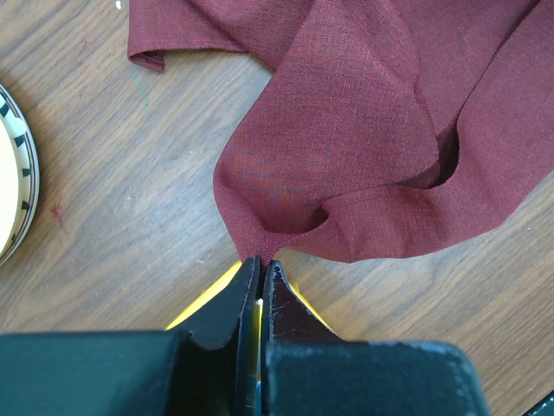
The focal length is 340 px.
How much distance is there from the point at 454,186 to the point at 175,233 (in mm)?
225

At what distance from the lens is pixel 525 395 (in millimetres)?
300

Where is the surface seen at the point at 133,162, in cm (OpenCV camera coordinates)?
(-12.3, -4.0, 27.7)

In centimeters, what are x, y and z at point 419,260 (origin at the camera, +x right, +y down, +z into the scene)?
(11.7, 4.2, 28.7)

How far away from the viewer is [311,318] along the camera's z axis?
84 mm

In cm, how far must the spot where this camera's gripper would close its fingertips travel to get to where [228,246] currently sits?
14.1

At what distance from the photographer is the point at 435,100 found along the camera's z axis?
0.272 meters

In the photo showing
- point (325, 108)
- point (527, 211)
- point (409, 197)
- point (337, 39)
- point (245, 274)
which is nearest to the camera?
point (245, 274)

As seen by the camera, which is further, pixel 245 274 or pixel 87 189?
pixel 87 189

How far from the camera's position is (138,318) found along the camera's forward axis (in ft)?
0.948

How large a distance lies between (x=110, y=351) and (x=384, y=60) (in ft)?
0.829

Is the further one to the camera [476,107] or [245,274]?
[476,107]

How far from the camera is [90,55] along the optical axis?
0.269m

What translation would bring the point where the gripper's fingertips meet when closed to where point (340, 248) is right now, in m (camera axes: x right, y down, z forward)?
(0.053, 0.004, 0.112)

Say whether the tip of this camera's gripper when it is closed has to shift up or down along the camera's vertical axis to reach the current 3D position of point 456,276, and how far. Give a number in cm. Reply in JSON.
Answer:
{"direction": "down", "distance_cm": 3.3}

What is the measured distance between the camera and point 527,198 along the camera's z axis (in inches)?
11.17

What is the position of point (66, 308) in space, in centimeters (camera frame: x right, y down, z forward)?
(-18.6, 8.4, 28.8)

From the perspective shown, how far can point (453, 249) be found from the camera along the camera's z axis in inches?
11.30

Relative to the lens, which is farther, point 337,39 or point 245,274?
point 337,39

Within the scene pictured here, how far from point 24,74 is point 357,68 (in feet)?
0.866

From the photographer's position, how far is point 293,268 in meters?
0.287

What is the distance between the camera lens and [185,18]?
25.9cm

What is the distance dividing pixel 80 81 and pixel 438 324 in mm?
364

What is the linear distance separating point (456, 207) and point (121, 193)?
267mm

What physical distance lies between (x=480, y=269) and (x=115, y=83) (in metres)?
0.344

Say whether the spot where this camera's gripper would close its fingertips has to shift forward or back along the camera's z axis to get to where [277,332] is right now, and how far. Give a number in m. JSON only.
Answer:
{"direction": "back", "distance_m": 0.074}

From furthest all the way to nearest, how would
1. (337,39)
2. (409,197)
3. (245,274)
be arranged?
(409,197) → (337,39) → (245,274)
